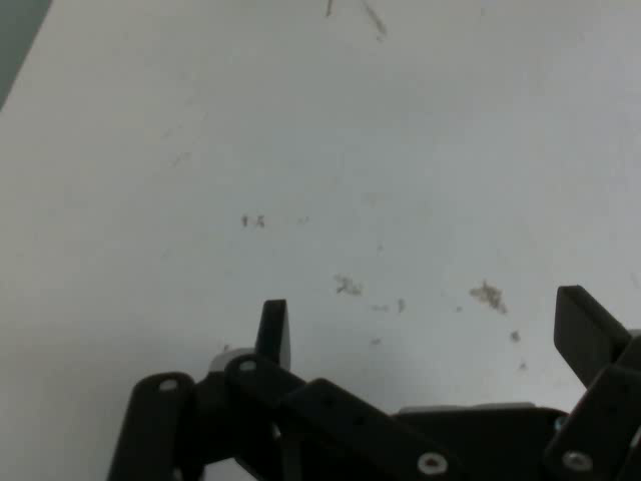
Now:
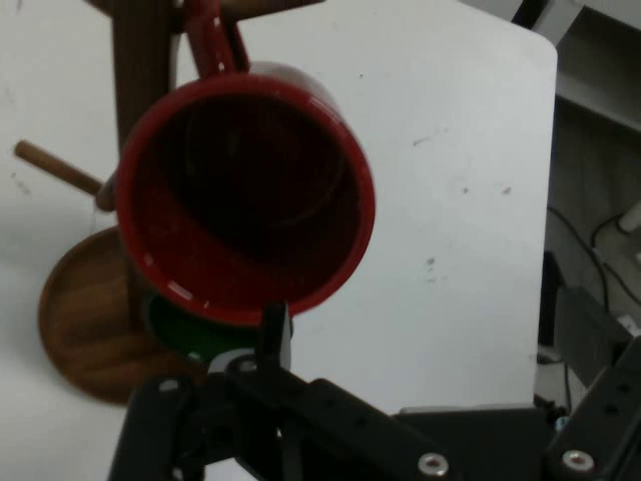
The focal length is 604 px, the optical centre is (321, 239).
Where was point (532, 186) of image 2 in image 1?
out of view
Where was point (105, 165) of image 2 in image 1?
out of view
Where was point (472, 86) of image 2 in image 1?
out of view
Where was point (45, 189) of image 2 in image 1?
out of view
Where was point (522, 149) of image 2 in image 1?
out of view
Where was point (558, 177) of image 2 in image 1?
out of view
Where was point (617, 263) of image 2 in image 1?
out of view
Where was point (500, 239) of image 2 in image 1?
out of view
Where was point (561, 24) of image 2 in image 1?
out of view
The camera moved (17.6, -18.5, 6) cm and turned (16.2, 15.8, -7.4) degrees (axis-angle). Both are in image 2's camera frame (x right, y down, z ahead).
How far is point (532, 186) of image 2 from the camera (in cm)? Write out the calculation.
Same point in image 1: out of view, so can't triangulate
Estimated depth ~ 62.6 cm
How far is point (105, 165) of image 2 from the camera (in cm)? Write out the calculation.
Same point in image 1: out of view, so can't triangulate
Estimated depth ~ 50.5 cm
